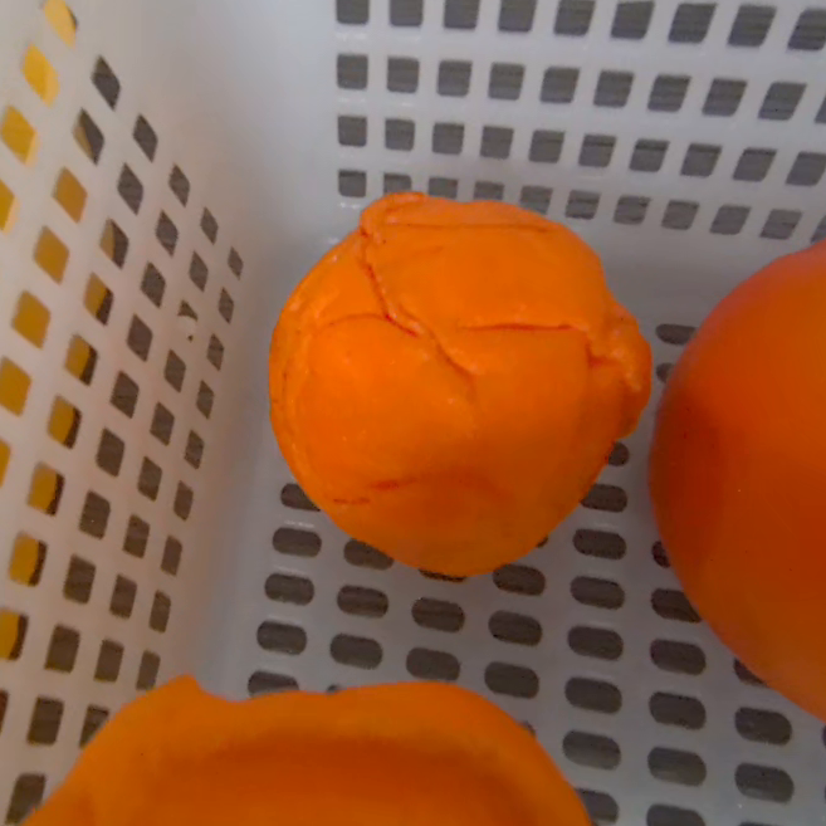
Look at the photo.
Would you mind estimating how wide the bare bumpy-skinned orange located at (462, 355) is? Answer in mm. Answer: In reality, the bare bumpy-skinned orange located at (462, 355) is 56mm wide.
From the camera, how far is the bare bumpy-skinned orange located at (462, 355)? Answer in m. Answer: In camera coordinates, the bare bumpy-skinned orange located at (462, 355) has a depth of 0.131m.
